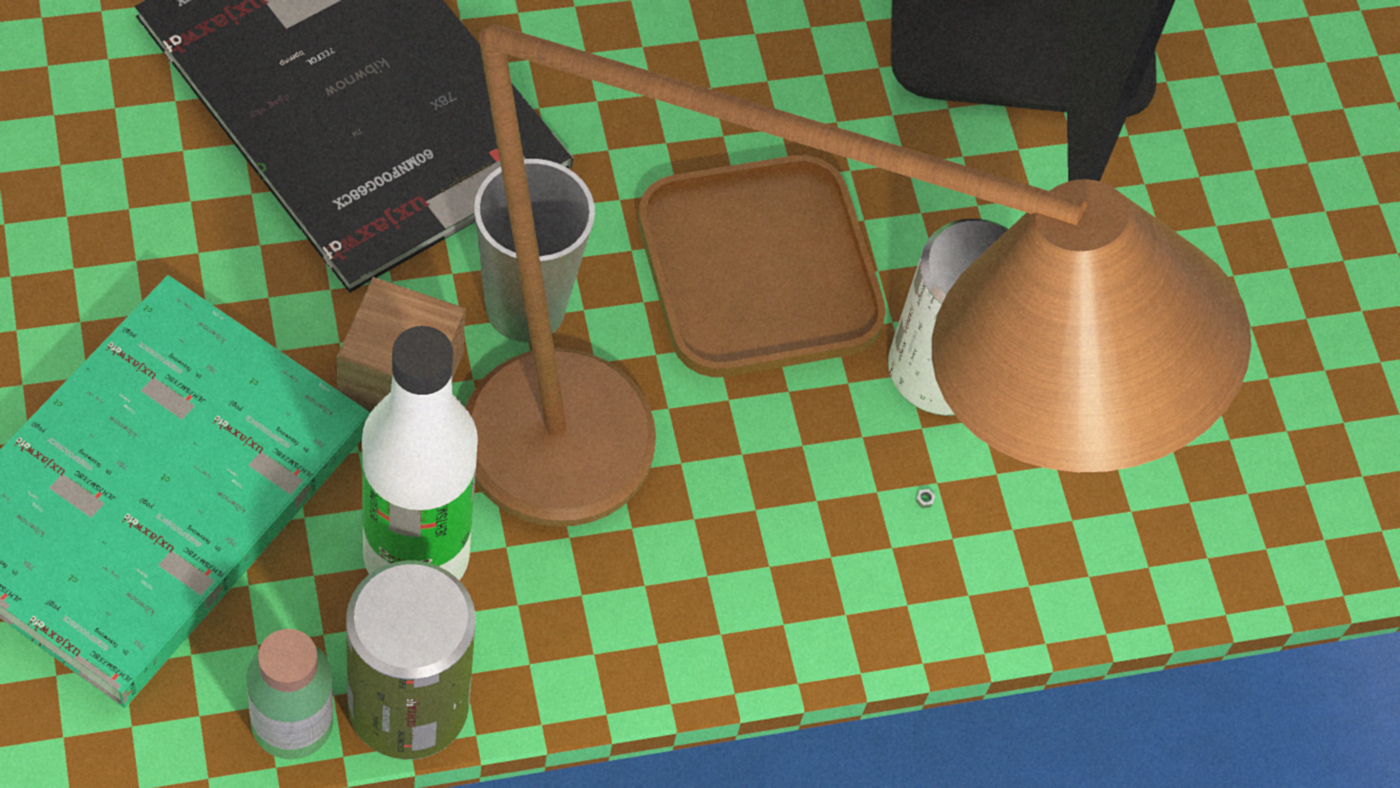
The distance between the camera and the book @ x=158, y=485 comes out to 1.6m.
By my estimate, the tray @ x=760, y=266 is 1.7m from the camera.
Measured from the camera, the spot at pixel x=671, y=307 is 1.7m away.
